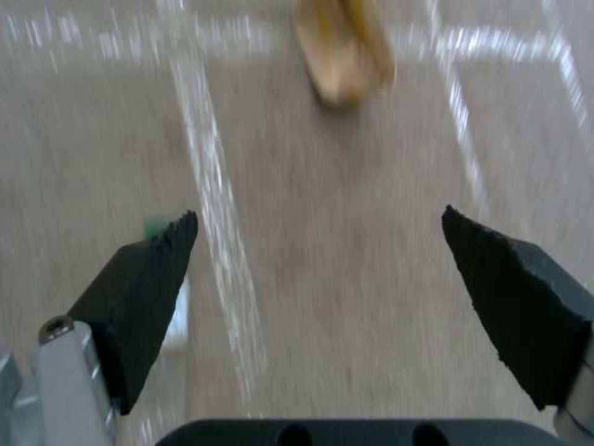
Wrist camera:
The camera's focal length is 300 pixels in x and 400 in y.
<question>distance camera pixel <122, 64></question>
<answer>12.1in.</answer>
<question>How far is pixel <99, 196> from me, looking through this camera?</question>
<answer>10.8in.</answer>
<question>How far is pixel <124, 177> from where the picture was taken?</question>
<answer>11.0in.</answer>
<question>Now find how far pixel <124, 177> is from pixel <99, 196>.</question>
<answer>1.0in.</answer>
